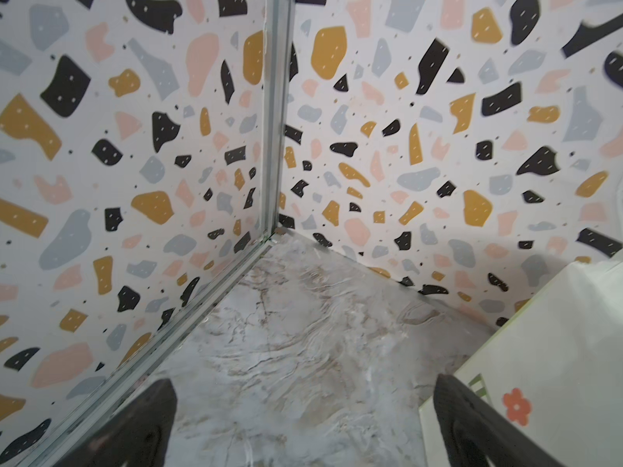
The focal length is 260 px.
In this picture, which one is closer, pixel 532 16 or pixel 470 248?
pixel 532 16

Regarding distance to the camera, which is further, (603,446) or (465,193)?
(465,193)

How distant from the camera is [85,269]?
0.962ft

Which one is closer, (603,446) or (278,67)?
(603,446)

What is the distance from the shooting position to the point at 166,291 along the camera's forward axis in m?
0.420

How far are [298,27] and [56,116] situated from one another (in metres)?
0.333

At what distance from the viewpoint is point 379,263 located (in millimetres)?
557

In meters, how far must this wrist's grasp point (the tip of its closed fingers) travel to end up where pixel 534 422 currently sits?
0.218

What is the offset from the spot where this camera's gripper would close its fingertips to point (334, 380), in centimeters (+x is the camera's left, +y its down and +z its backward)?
(-3.4, 14.5, -27.6)

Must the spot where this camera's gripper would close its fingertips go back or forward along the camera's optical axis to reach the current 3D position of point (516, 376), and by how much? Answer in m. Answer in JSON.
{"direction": "forward", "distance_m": 0.134}

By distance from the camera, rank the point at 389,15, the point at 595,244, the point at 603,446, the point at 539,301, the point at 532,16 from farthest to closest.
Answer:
the point at 595,244, the point at 389,15, the point at 532,16, the point at 539,301, the point at 603,446

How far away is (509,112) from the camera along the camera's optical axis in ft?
1.142

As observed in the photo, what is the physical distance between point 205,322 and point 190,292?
9.4 centimetres

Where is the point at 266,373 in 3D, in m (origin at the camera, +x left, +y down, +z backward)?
(0.064, 0.186, -0.364)

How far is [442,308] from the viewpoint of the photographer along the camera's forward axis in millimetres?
508

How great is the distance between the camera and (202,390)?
1.100ft

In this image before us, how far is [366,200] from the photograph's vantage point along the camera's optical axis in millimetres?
499

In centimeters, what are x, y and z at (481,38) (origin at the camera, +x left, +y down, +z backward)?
(-20.4, -21.8, -32.6)

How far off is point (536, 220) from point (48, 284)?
0.624 meters

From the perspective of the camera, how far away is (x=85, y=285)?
0.300 meters

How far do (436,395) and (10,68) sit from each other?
1.113 ft

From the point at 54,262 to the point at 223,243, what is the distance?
0.863ft

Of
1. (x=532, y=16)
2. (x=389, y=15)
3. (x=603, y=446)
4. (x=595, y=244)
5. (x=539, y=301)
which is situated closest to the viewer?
(x=603, y=446)

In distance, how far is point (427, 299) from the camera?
0.520 m

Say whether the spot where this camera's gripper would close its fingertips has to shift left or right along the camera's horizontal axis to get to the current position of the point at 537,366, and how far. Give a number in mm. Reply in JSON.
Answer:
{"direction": "right", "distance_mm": 187}

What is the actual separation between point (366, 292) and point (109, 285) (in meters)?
0.403

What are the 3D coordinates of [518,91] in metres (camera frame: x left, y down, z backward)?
(-0.255, -0.164, -0.335)
